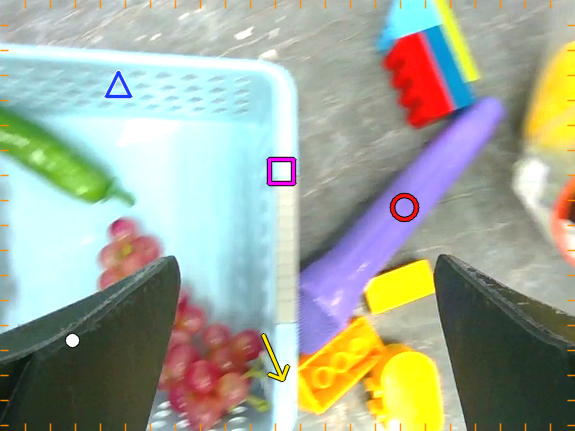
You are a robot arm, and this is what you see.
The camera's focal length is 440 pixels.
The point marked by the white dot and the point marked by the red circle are 0.249 meters apart.
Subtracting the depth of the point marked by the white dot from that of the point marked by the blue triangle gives 0.178 meters.
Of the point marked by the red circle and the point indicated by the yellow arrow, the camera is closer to the point indicated by the yellow arrow.
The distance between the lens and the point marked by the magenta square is 0.241 meters.
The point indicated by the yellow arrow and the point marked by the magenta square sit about 0.110 meters from each other.
